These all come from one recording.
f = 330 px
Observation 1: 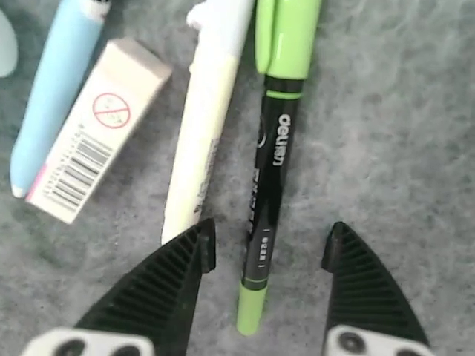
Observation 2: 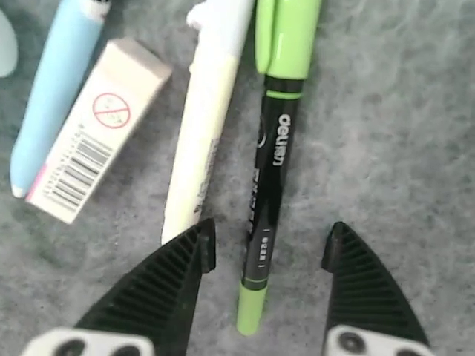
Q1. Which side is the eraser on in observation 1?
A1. left

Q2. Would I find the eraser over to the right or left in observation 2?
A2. left

